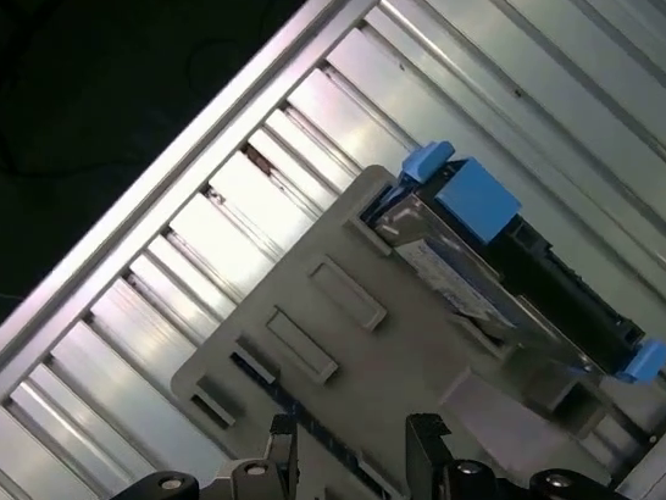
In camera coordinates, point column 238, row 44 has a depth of 116 centimeters.
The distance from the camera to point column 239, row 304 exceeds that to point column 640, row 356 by 15 centimeters.
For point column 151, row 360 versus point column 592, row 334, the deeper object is point column 151, row 360.
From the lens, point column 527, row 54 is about 34 centimeters away.
